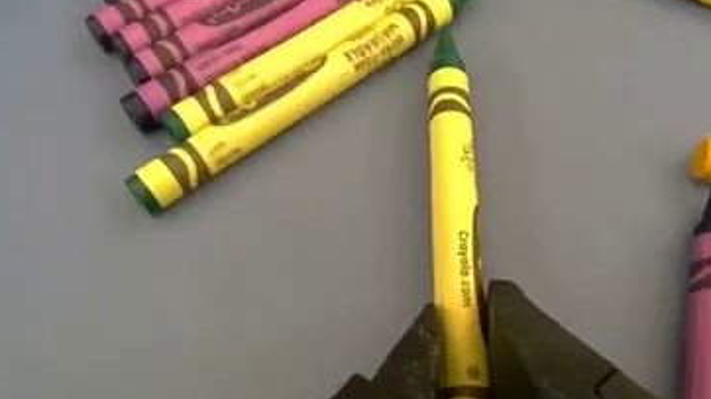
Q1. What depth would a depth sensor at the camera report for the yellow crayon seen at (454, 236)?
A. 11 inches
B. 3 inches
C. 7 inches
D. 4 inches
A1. D

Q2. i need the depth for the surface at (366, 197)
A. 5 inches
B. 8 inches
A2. A

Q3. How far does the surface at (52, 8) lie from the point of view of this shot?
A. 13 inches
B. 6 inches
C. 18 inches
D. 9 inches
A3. B

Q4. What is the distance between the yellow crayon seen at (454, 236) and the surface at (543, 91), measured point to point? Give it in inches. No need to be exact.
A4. 2 inches

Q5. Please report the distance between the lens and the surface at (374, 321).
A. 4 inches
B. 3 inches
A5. A

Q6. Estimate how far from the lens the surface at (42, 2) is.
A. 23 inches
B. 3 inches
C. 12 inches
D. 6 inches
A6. D

